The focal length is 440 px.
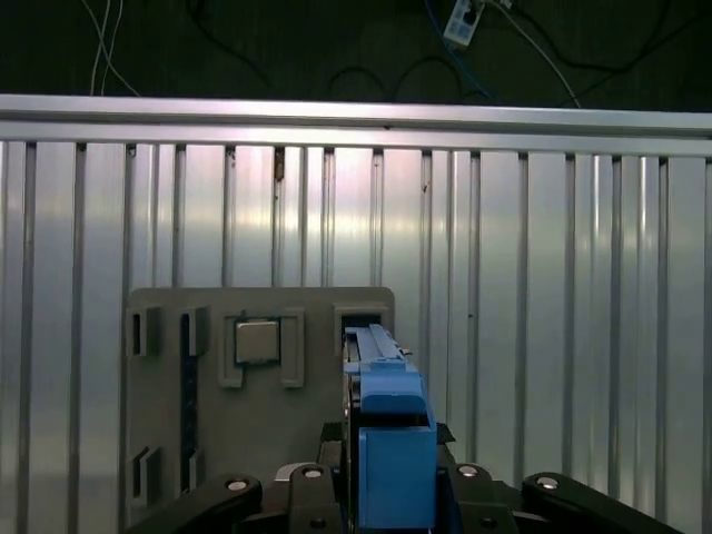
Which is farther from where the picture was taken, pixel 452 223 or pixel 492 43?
pixel 492 43

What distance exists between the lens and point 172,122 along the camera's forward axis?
36.1 cm

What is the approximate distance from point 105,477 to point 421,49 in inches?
48.00

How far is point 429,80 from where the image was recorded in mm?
1209

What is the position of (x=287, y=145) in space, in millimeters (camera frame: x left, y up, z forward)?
(53, 103, 358)

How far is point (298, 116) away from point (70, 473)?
0.340m

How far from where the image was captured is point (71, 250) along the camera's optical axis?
13.83 inches

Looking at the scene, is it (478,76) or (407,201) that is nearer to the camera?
(407,201)

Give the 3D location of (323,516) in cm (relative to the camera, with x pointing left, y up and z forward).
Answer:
(0.6, -5.0, 9.0)

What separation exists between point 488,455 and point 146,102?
39.9cm

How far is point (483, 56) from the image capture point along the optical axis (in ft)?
3.979

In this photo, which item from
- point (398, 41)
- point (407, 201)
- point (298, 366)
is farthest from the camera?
point (398, 41)

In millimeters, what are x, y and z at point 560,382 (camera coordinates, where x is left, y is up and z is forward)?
(-170, -90, 360)

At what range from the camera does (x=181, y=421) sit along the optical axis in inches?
12.55

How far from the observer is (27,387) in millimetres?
351

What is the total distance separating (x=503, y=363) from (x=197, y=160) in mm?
298

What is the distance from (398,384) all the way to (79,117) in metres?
0.364

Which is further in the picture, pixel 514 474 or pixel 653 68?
pixel 653 68

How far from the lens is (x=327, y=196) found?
0.360 meters

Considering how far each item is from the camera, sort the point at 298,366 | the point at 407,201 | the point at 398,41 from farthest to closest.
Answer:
the point at 398,41 → the point at 407,201 → the point at 298,366

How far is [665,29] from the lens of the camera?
1234 millimetres

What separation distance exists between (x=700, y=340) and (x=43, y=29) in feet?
5.193

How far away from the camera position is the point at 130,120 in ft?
1.178
